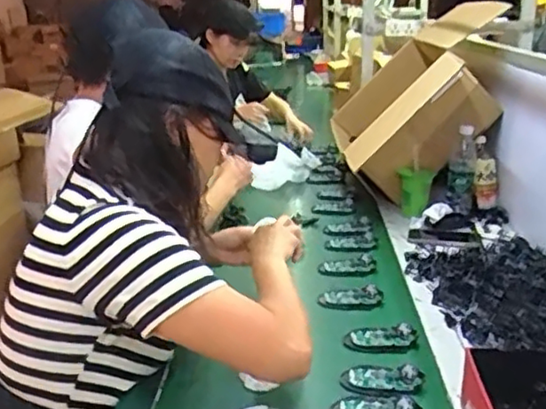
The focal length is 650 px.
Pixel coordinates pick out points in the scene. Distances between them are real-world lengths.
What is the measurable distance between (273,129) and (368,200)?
2.511 ft

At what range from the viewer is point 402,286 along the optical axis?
1.230 m

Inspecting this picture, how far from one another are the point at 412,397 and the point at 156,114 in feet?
1.730

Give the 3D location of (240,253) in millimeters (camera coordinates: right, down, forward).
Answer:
(-57, 85, 1130)

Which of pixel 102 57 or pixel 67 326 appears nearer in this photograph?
pixel 67 326

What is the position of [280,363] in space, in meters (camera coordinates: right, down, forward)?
(0.009, 0.194, 0.788)

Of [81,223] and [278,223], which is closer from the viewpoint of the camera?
[81,223]

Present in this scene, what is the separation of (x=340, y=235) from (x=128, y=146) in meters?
0.671

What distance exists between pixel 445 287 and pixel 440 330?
0.160 meters

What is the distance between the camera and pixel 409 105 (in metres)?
1.603

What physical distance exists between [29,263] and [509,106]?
43.29 inches

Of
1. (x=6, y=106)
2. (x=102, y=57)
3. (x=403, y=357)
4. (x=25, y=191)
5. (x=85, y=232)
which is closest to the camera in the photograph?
(x=85, y=232)

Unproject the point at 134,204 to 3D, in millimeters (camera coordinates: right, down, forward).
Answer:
(-182, 1, 863)

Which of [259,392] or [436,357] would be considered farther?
[436,357]

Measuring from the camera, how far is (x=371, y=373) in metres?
0.924

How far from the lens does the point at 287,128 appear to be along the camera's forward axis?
2349mm

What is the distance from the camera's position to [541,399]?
0.808 m

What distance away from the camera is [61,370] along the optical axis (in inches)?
34.28

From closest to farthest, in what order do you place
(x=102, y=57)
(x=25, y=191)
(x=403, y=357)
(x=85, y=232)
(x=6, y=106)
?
1. (x=85, y=232)
2. (x=403, y=357)
3. (x=102, y=57)
4. (x=6, y=106)
5. (x=25, y=191)

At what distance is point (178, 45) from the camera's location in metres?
0.950

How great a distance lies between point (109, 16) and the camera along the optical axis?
1.337 m

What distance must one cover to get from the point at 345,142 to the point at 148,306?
1.171 m

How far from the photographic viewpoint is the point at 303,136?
2.293m
